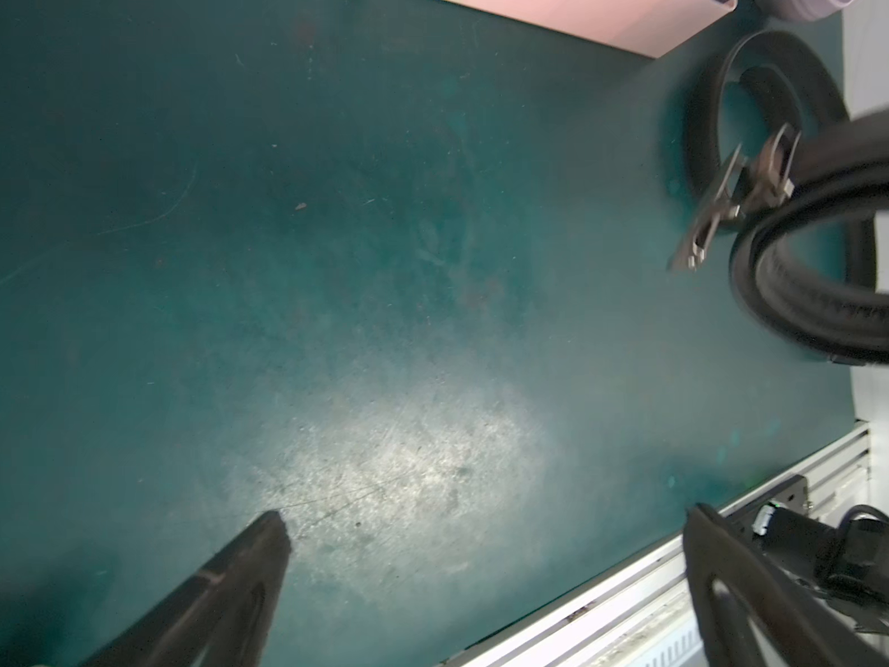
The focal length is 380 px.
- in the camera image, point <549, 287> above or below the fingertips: above
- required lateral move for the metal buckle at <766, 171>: right
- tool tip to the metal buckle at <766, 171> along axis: 10.1 cm
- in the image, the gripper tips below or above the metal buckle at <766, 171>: below
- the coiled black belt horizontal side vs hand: right
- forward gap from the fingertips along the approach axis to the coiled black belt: 9.8 cm
